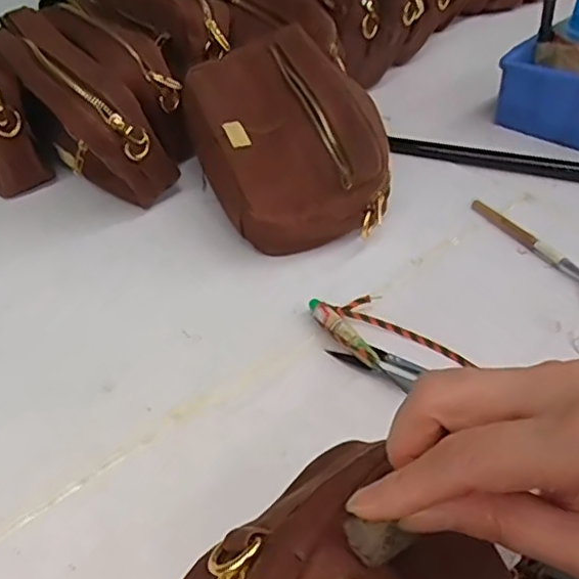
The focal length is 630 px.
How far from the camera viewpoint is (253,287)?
0.46m

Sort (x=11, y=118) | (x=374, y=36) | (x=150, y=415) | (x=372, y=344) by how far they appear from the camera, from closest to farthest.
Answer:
1. (x=150, y=415)
2. (x=372, y=344)
3. (x=11, y=118)
4. (x=374, y=36)

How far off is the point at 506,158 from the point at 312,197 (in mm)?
197

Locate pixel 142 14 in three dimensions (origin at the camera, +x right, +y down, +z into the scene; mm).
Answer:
(-138, -257, 602)

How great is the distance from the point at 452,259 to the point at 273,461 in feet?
0.73

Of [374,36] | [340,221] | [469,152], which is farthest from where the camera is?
[374,36]

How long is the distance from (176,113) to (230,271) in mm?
169

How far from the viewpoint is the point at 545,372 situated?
0.20 meters

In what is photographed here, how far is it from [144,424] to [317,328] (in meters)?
0.13

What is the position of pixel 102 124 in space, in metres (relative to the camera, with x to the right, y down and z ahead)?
(-0.137, -0.121, 0.465)

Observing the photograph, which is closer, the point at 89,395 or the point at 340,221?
the point at 89,395

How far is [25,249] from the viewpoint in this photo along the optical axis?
0.51 metres

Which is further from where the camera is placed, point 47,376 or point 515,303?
point 515,303

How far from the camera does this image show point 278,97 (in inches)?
20.44

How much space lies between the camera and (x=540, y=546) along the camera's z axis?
205 mm

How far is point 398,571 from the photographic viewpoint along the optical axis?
240 mm

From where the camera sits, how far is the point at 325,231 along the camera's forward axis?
0.46m

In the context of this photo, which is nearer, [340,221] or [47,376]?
[47,376]

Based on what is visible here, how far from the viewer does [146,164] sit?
0.52m

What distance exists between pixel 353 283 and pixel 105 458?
0.692 ft

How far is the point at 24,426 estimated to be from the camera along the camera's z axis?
1.191 feet

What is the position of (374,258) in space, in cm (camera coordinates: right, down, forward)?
(6.3, -2.3, 47.4)

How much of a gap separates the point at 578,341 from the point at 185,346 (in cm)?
25.3
